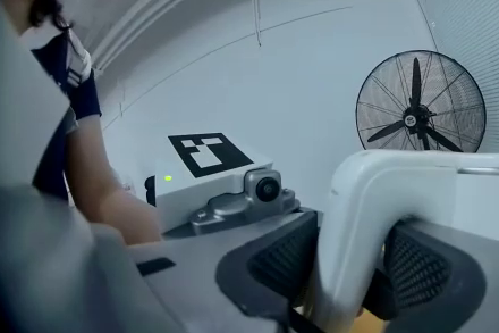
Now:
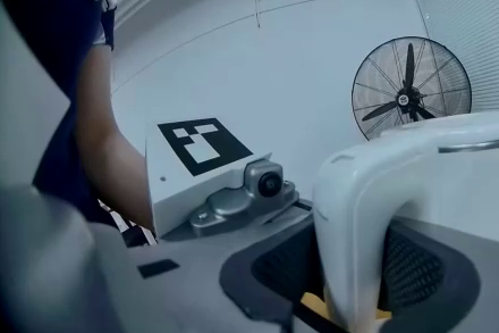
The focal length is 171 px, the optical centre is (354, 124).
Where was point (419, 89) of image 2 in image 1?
[427, 106]
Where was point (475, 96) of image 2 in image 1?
[490, 112]
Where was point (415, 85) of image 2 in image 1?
[423, 103]
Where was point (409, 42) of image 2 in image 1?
[415, 56]
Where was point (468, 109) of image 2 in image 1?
[483, 128]
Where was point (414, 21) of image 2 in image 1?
[419, 31]
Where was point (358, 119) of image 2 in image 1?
[364, 140]
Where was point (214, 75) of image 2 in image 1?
[217, 96]
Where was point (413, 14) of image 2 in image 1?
[418, 24]
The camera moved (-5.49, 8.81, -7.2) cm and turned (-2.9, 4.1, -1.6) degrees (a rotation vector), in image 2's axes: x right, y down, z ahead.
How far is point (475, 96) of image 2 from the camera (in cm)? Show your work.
In image 1: (490, 112)
Lens distortion: too large to triangulate
Depth by eye ≈ 93.5 cm
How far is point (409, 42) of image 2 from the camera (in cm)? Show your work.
In image 1: (415, 56)
Lens distortion: too large to triangulate
Depth by eye ≈ 94.8 cm
